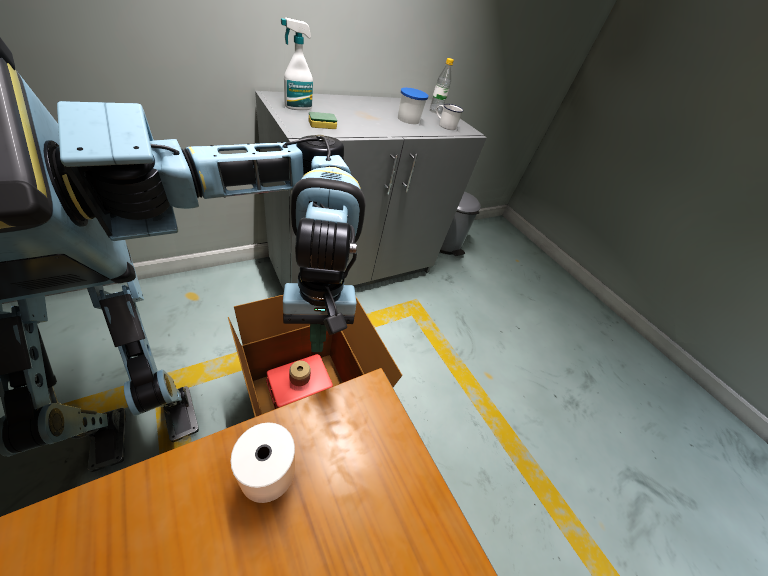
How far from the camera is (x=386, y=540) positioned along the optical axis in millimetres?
393

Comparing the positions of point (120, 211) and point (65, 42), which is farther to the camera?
point (65, 42)

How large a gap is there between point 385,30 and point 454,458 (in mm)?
1816

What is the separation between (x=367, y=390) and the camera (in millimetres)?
522

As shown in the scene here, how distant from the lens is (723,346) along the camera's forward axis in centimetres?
175.0

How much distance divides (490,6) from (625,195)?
1335 millimetres

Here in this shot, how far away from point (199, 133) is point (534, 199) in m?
2.283

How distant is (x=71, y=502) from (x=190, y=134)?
133.8 cm

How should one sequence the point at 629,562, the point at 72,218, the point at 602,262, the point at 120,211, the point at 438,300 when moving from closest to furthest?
the point at 72,218, the point at 120,211, the point at 629,562, the point at 438,300, the point at 602,262

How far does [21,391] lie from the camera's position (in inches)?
28.99

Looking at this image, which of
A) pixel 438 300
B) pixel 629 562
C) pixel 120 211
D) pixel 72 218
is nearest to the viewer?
pixel 72 218

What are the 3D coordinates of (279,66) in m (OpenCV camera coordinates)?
(-0.415, -0.879, 1.273)

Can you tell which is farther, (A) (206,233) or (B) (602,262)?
(B) (602,262)

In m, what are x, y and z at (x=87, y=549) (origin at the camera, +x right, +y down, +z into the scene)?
(-0.313, 0.276, 0.339)

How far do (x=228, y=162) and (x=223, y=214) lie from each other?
1.149m

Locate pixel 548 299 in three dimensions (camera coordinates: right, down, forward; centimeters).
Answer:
(109.6, 7.7, 213.8)

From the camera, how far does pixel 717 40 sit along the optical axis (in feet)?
4.989

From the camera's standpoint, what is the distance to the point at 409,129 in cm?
132.8

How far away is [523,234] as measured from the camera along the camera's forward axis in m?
2.653

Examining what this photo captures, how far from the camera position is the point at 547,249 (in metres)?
2.505

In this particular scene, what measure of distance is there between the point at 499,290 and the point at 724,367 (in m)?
1.241

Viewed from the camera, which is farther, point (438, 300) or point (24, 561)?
point (438, 300)

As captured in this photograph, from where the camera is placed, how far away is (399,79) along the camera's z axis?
5.050 ft
